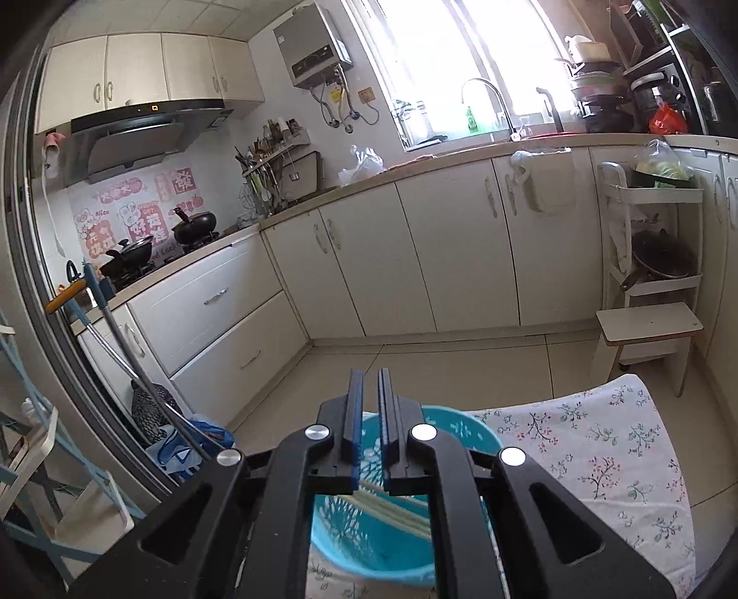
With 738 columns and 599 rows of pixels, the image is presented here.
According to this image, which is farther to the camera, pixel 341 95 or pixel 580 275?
pixel 341 95

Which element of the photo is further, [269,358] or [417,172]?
[269,358]

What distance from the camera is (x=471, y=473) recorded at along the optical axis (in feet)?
0.198

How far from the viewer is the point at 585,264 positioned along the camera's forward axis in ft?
2.704

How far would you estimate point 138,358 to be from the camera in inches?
30.17

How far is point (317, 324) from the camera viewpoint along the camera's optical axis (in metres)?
1.537

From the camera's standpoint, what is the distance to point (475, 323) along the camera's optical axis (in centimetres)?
115.3

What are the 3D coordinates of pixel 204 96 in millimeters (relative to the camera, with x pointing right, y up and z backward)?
(-964, 1225, -1077)

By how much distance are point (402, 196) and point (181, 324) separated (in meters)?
1.007

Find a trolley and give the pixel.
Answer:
(659, 195)

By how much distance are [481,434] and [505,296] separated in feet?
3.260

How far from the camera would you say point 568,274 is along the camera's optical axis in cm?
87.4

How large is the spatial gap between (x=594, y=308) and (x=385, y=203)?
955mm

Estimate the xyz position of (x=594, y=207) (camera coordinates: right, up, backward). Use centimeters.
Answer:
(78.2, 35.6, -71.4)

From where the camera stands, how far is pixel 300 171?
1590 millimetres

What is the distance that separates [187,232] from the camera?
1.208 m

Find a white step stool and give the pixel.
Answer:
[645, 331]

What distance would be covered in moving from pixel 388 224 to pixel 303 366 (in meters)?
0.879

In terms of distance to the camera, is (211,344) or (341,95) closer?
(211,344)
